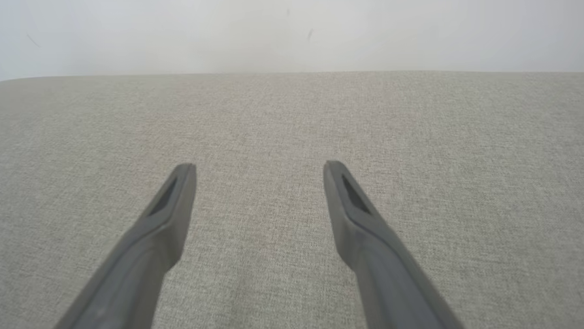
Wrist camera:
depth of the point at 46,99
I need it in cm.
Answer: 36.9 cm, roughly.
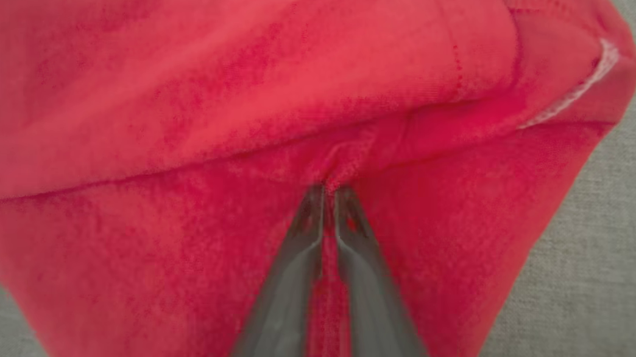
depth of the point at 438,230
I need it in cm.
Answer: 9.5 cm, roughly.
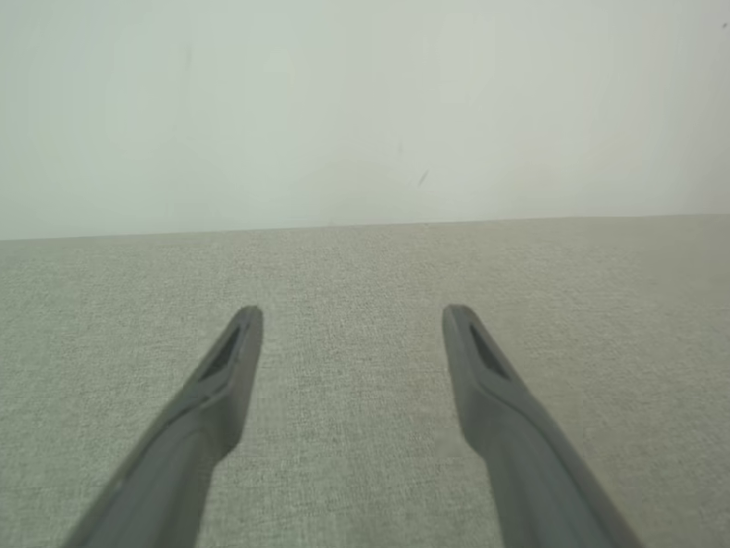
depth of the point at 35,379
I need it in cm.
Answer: 21.2 cm, roughly.
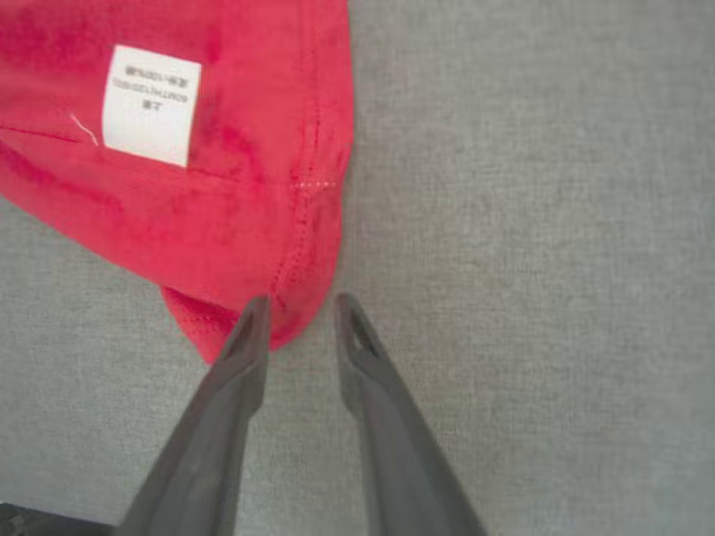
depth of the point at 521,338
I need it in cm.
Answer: 12.6 cm, roughly.
